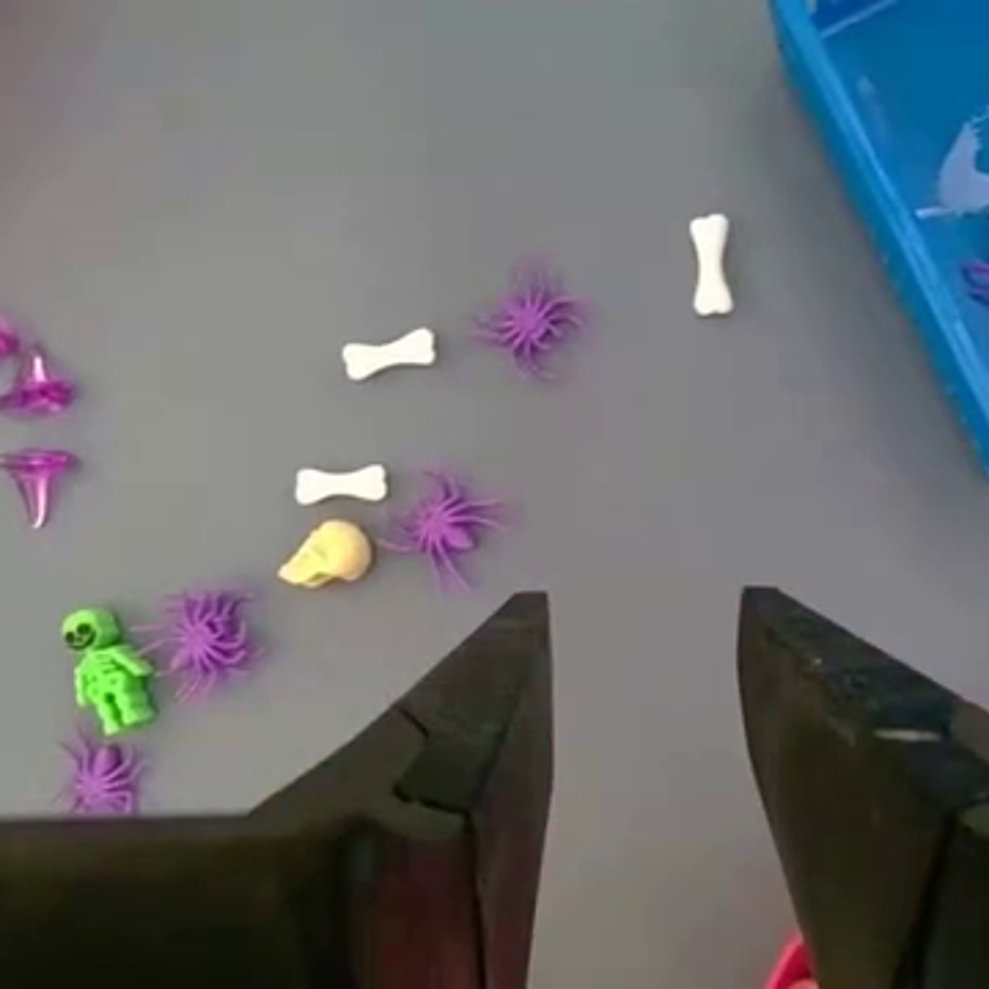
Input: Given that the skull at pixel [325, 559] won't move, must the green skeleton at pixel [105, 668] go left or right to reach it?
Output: right
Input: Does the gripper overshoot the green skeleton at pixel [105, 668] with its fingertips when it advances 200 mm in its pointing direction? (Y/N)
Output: Y
